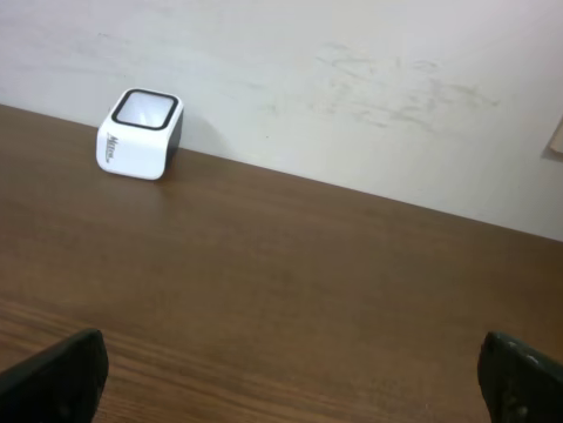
Operator: How much further from the lens than the spot at column 443, row 308 is the spot at column 470, row 141?
Robot: about 160 millimetres
Operator: Estimate the distance from the camera to the scanner near column 140, row 134.
Robot: about 502 millimetres
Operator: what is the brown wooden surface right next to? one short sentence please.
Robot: it's next to a pale, scuffed wall.
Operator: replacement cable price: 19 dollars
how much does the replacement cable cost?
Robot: 19 dollars
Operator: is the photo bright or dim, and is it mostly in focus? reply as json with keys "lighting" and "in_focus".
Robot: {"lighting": "dim", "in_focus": true}
Operator: From where this photo was taken, how far away is the spot at column 72, row 373?
Robot: about 81 millimetres
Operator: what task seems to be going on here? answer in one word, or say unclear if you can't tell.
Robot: unclear
